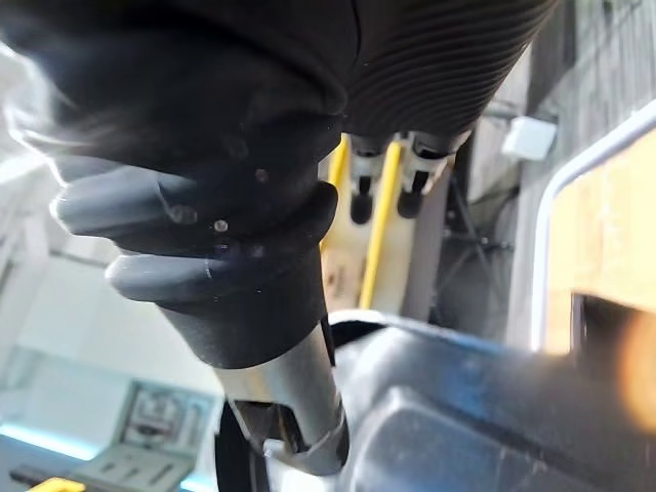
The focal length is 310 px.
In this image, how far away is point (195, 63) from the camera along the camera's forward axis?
0.150 feet

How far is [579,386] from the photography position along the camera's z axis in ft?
0.323

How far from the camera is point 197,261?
0.219 feet

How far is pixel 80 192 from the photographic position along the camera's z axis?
61 mm

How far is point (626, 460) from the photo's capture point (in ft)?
0.274

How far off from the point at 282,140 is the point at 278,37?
0.053 feet

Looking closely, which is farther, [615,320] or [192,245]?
[615,320]

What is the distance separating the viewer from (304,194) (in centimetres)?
7.0

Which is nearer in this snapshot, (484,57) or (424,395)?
(484,57)

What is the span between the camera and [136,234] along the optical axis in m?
0.064

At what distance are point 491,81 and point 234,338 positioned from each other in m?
0.100

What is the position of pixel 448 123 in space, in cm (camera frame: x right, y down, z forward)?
(4.3, -4.6, 10.5)

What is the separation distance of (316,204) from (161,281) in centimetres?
3.9

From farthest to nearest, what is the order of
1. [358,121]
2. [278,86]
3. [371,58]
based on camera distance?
[358,121], [371,58], [278,86]

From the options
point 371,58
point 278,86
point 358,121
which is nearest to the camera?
point 278,86

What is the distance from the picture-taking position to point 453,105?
0.314 feet

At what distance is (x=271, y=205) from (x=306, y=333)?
0.140 ft

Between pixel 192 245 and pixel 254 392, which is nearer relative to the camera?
pixel 192 245

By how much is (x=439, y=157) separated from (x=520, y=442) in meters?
0.109

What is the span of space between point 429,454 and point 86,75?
0.452ft

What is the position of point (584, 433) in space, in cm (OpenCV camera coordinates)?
(7.6, 5.0, 8.9)

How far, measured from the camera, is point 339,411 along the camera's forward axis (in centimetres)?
12.1

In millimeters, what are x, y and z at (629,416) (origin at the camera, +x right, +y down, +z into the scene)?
(91, 47, 90)
